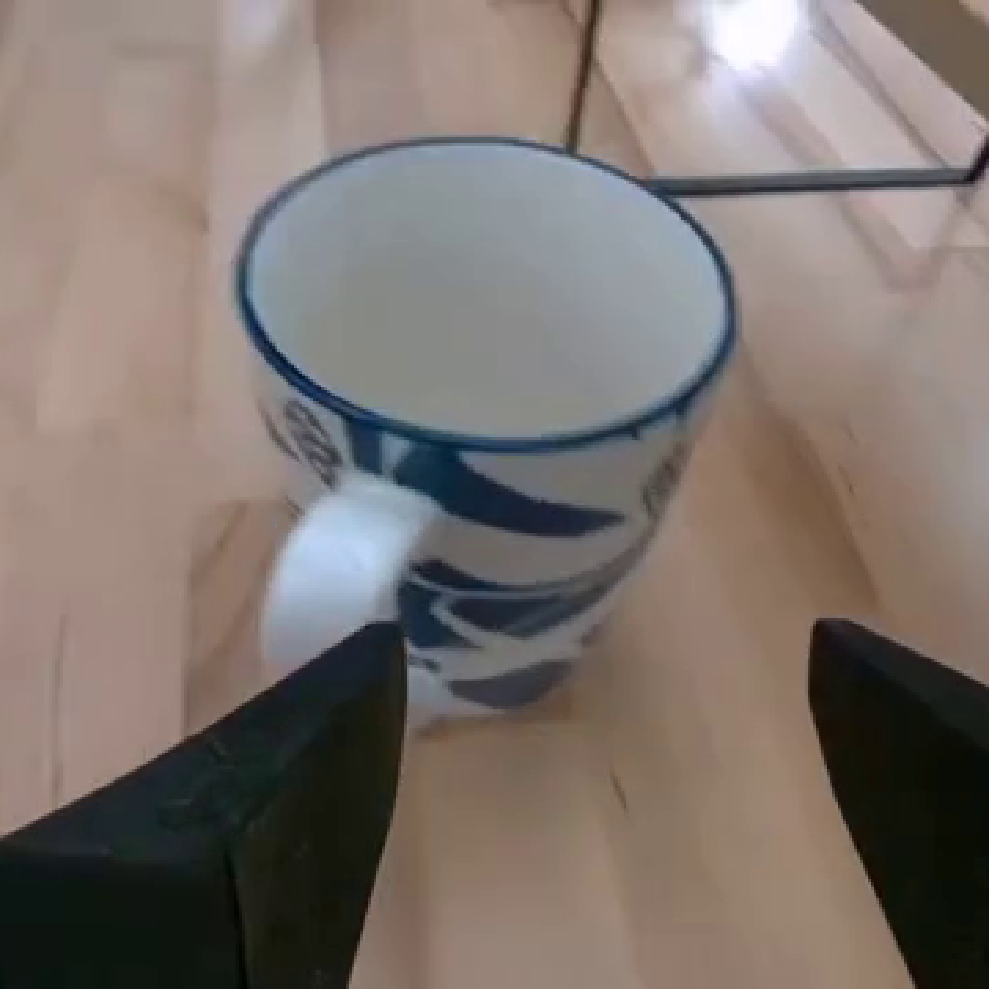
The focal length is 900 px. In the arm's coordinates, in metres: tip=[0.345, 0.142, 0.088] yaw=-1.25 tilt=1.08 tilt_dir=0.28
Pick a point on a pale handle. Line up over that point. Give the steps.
Pale handle: at (361, 531)
Where the gripper would land: (544, 922)
Offset right in the picture ≈ -0.035 m
Offset up in the picture ≈ 0.024 m
Picture right, in the arm's axes = (cos(yaw), sin(yaw)) = (cos(-1.25), sin(-1.25)) = (0.315, -0.949)
Picture up, in the arm's axes = (-sin(yaw), cos(yaw)) = (0.949, 0.315)
Move = offset right × picture right + offset up × picture up = -0.035 × (0.315, -0.949) + 0.024 × (0.949, 0.315) = (0.012, 0.041) m
New position = tip + move = (0.345, 0.142) + (0.012, 0.041) = (0.357, 0.183) m
Length of the move = √(0.012² + 0.041²) = 0.043 m
Lined up before moving (within 0.02 m)? 0.043 ≥ 0.02, so no
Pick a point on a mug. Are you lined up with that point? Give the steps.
Mug: at (490, 300)
Where the gripper would land: (544, 922)
Offset right in the picture ≈ -0.019 m
Offset up in the picture ≈ 0.097 m
Picture right, in the arm's axes = (cos(yaw), sin(yaw)) = (cos(-1.25), sin(-1.25)) = (0.315, -0.949)
Picture up, in the arm's axes = (-sin(yaw), cos(yaw)) = (0.949, 0.315)
Move = offset right × picture right + offset up × picture up = -0.019 × (0.315, -0.949) + 0.097 × (0.949, 0.315) = (0.086, 0.049) m
New position = tip + move = (0.345, 0.142) + (0.086, 0.049) = (0.431, 0.191) m
Length of the move = √(0.086² + 0.049²) = 0.099 m
Lined up (within 0.02 m)? 0.099 ≥ 0.02, so no
